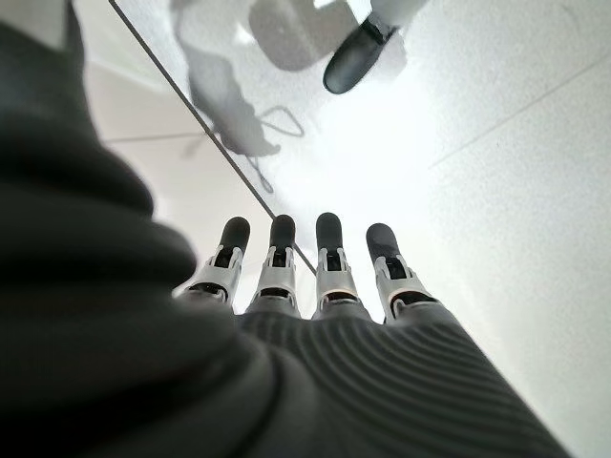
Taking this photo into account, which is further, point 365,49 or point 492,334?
point 492,334

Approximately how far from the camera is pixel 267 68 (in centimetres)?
49.5

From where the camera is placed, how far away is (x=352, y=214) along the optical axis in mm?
554

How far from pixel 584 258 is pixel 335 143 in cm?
51.2

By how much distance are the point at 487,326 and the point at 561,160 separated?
0.34 metres

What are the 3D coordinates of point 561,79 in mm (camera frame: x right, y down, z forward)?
(443, -240, 435)

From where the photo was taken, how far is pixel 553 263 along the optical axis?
1.742ft

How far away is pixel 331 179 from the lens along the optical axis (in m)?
0.54

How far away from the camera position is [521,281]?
0.55 m

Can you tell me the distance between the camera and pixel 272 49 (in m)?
0.48

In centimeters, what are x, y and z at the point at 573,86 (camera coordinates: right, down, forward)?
(46.3, -23.0, 43.5)

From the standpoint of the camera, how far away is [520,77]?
0.45 metres

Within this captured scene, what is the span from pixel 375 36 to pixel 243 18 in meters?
0.22

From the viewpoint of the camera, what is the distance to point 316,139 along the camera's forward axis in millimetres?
521

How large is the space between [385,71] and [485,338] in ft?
1.87

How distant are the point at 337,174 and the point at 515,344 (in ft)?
1.71

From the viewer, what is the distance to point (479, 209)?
1.707ft

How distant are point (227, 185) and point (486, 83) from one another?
0.45 metres

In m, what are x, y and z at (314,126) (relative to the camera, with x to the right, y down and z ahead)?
(0.061, -0.191, 0.515)
